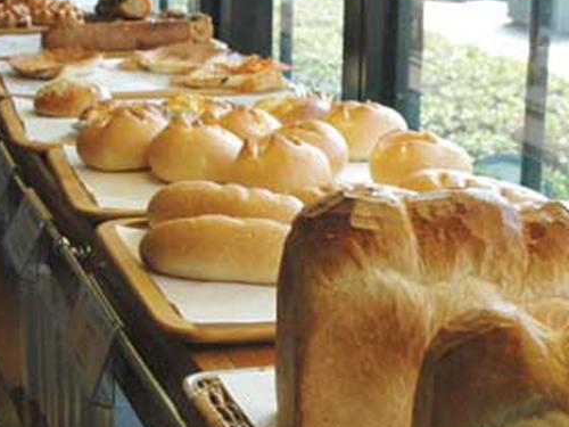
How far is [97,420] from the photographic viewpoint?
173cm

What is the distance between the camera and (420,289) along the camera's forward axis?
944mm

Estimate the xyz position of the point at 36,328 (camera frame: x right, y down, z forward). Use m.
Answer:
(-0.36, 0.17, 2.17)

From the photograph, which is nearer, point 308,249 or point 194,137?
point 308,249

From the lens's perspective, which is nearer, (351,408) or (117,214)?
(351,408)

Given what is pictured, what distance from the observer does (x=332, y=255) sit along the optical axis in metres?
0.95

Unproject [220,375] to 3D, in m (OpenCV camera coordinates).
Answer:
(-0.05, 0.12, 1.12)

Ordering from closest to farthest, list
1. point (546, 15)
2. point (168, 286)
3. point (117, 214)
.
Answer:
point (168, 286) < point (117, 214) < point (546, 15)

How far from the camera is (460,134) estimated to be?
2.27 meters

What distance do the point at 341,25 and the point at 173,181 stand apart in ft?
3.40

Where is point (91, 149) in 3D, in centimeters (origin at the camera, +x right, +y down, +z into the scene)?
(-24, -8, 184)

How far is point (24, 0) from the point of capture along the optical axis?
11.4 feet

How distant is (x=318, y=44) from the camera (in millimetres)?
2934

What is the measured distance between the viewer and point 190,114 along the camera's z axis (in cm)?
199

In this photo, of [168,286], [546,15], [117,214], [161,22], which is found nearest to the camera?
[168,286]

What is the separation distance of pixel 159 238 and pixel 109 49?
62.2 inches

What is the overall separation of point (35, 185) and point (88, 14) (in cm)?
157

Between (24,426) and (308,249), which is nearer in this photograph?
(308,249)

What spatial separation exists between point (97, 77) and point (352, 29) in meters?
0.46

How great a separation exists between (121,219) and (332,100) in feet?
1.97

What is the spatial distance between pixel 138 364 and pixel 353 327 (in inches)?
12.2

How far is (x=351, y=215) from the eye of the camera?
3.13 feet

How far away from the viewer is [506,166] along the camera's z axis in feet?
6.89
